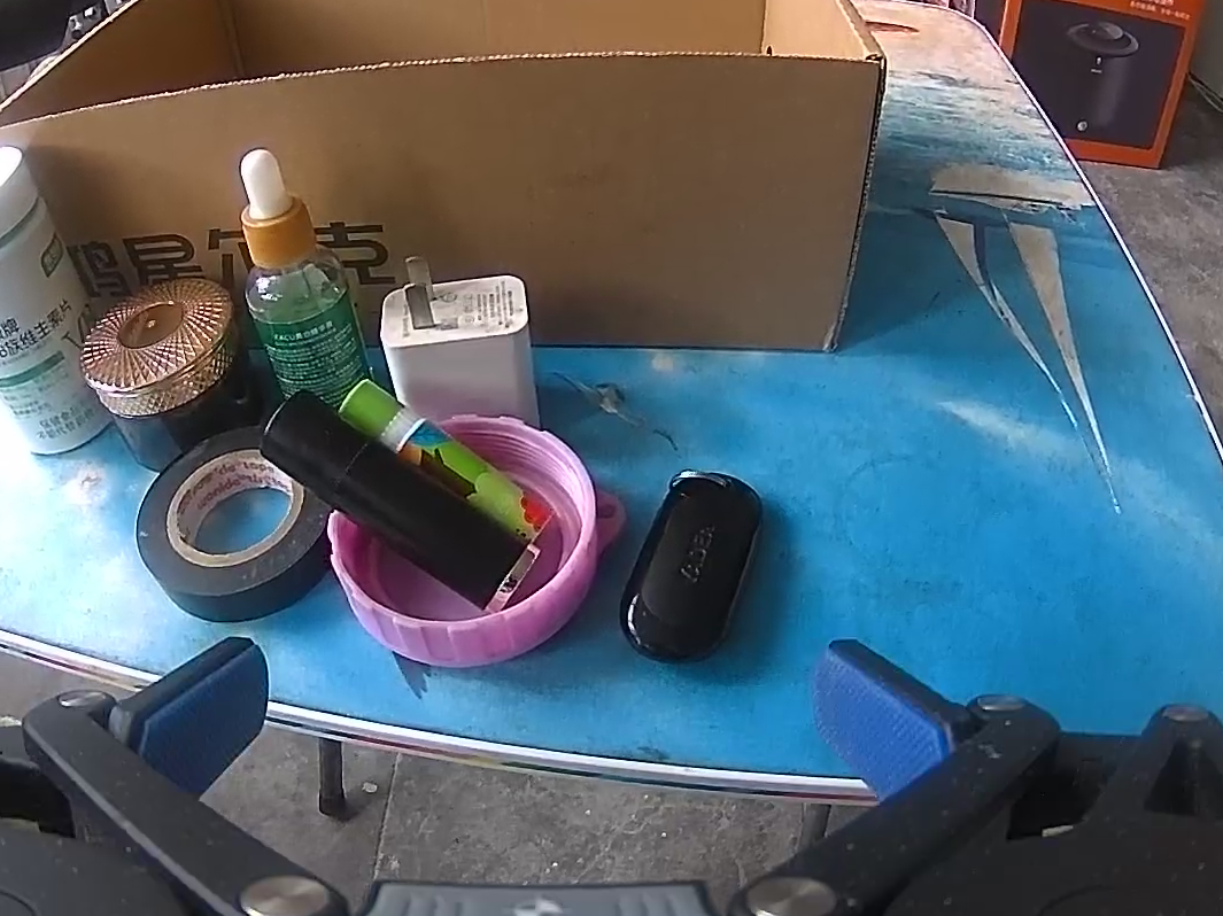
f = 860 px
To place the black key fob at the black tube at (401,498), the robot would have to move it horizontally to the left in the image.
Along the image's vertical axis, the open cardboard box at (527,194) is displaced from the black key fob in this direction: up.
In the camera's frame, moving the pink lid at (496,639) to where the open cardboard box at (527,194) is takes 0.8 cm to the right, 13.1 cm up and 4.7 cm forward.
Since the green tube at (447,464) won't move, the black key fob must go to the left in the image to meet it.
